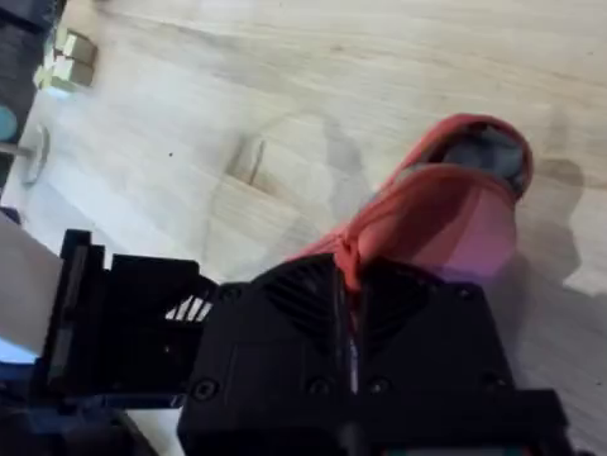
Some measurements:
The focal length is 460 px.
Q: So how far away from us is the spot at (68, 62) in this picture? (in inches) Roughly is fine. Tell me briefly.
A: The spot at (68, 62) has a depth from the camera of 27 inches.
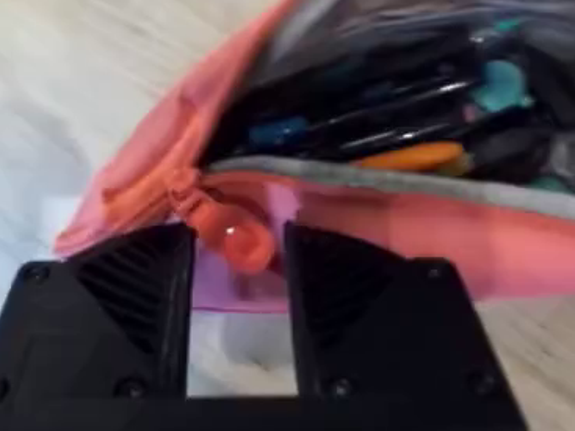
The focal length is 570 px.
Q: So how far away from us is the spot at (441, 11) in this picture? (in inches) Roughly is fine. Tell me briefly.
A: The spot at (441, 11) has a depth from the camera of 8 inches.
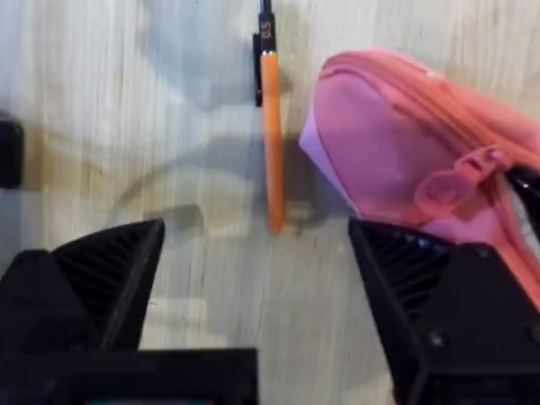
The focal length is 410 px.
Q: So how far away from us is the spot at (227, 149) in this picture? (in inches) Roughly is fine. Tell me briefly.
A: The spot at (227, 149) has a depth from the camera of 11 inches.
